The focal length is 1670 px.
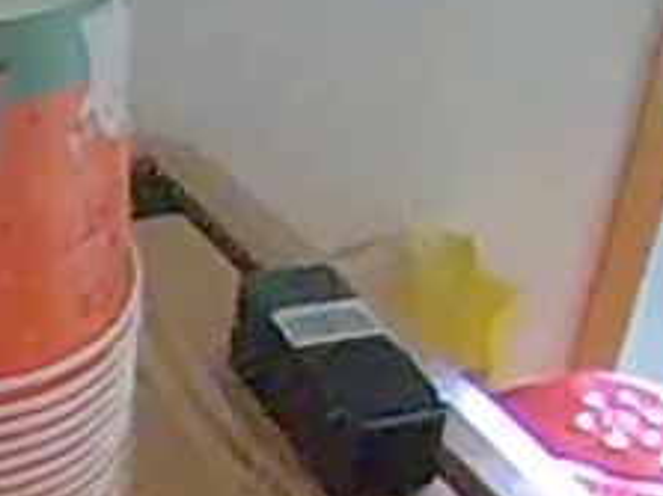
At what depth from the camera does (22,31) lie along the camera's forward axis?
1.765 feet

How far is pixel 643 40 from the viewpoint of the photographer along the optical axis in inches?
59.88

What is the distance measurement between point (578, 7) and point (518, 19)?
0.073m

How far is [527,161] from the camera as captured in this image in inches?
64.65

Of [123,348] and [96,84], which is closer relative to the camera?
[96,84]

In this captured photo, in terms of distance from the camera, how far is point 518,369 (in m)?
1.621

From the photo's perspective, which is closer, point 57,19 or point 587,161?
point 57,19

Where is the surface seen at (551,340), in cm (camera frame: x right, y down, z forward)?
(21.0, 9.0, 165.1)

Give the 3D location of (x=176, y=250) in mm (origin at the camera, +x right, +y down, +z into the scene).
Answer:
(-87, 1, 947)

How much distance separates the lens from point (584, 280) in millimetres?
1614

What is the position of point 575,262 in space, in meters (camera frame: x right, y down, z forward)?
(0.225, 0.015, 1.606)

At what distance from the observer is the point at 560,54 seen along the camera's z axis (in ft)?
5.252

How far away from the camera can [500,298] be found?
134.5 cm

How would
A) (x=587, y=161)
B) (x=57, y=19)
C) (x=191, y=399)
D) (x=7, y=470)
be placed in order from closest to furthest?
(x=57, y=19) < (x=7, y=470) < (x=191, y=399) < (x=587, y=161)

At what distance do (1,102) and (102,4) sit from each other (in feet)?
0.154

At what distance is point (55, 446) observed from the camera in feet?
2.019

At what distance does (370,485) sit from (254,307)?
12.2 cm

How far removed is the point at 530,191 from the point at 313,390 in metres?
0.873

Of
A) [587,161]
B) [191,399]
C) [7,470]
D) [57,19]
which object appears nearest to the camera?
[57,19]

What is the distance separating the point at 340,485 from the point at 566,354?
35.39 inches

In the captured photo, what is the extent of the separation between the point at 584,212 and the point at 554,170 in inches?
1.99

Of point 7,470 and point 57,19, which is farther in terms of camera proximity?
point 7,470

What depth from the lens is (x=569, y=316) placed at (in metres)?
1.639
